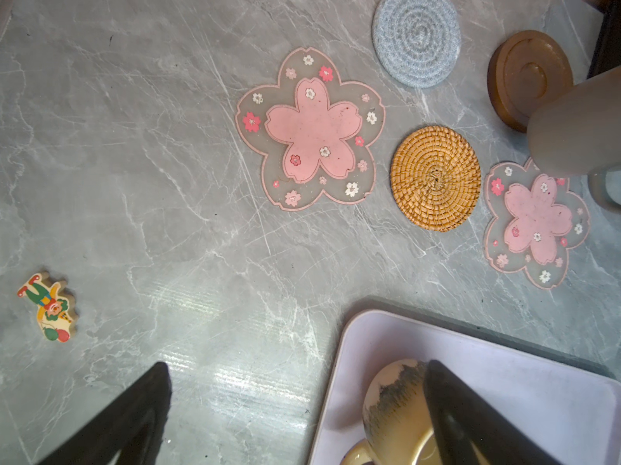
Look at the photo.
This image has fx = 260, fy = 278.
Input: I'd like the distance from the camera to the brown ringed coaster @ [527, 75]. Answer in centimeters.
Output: It's roughly 31.4 centimeters from the lens.
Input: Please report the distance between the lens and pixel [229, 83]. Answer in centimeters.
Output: 24.7 centimeters.
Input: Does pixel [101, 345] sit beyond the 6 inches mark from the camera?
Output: Yes.
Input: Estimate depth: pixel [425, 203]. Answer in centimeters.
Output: Looks like 28.6 centimeters.
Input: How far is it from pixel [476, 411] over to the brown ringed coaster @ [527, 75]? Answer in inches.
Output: approx 15.2 inches
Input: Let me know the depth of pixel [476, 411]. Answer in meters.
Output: Around 0.072 meters.
